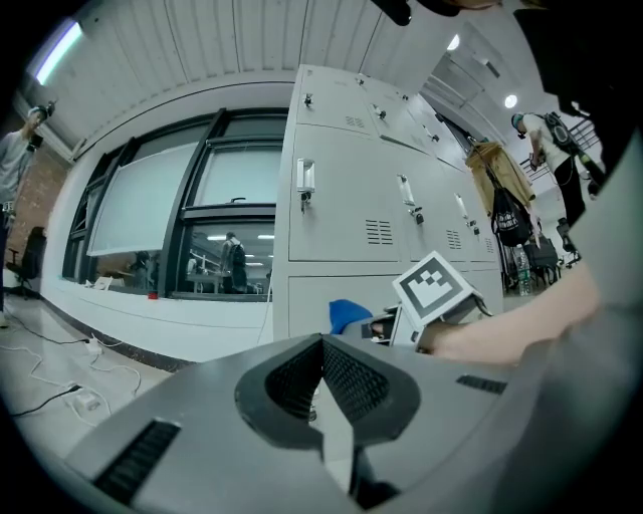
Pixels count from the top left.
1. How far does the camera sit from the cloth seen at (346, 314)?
I'd estimate 23.6 centimetres.
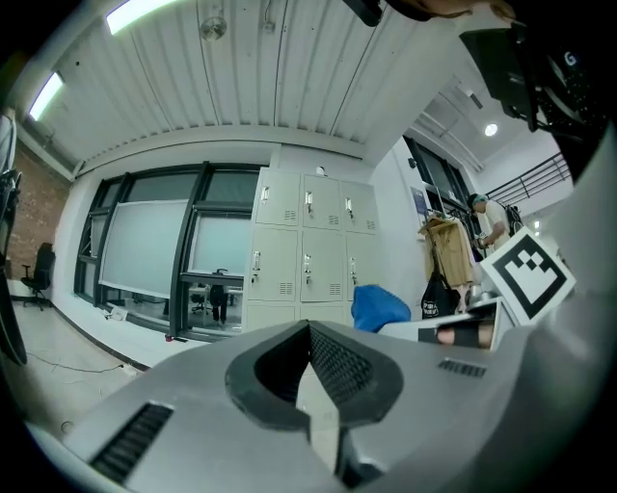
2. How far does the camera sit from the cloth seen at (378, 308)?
I'd estimate 13.5 centimetres.
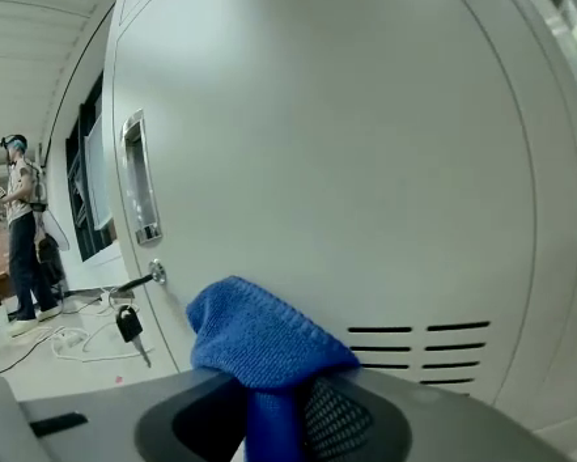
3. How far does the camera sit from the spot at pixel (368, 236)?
I'd estimate 8.1 centimetres.
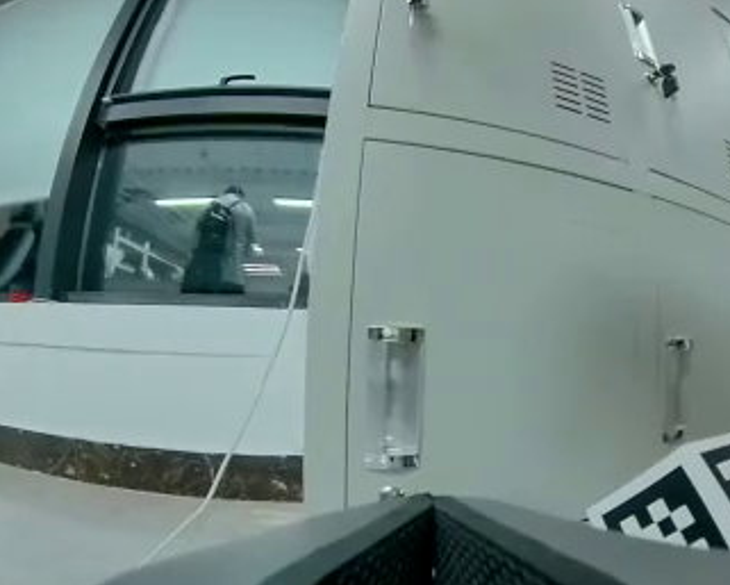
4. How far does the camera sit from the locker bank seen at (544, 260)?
I'd estimate 26.2 centimetres.
